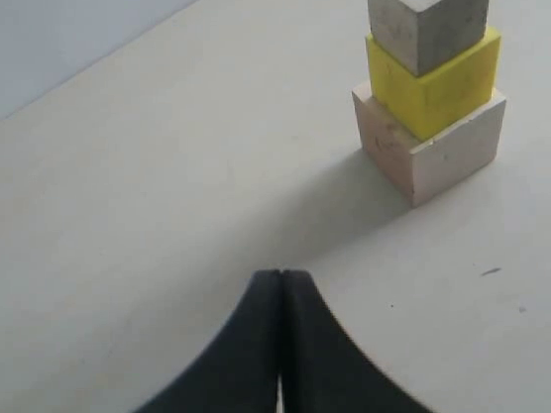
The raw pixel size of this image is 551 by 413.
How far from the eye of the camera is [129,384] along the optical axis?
40.0 centimetres

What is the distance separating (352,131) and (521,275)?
0.624ft

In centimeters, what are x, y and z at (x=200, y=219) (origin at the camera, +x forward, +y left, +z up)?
(45.8, 7.0, -1.2)

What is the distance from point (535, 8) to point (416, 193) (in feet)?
0.81

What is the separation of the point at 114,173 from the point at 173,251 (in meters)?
0.13

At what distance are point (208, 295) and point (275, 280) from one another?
0.32 meters

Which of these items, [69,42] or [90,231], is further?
[69,42]

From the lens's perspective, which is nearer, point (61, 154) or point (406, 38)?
point (406, 38)

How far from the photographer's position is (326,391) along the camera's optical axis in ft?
0.23

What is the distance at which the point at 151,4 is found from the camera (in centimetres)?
59.5

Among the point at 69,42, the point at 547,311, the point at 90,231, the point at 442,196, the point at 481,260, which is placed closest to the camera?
the point at 547,311

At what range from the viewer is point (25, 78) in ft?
1.91

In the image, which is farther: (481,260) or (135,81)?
(135,81)

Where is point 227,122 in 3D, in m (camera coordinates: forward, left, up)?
(0.509, 0.051, 0.089)

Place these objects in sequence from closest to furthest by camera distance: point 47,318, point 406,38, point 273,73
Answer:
point 406,38 → point 47,318 → point 273,73

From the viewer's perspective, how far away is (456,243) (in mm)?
383

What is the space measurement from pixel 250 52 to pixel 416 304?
0.34 m

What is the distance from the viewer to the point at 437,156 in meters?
0.36

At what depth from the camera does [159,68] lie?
1.902ft

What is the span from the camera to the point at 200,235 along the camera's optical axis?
1.474ft

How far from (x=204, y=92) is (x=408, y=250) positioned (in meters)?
0.29

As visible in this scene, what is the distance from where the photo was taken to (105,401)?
0.40 m

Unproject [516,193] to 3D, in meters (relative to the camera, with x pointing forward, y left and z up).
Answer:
(0.388, -0.191, 0.010)
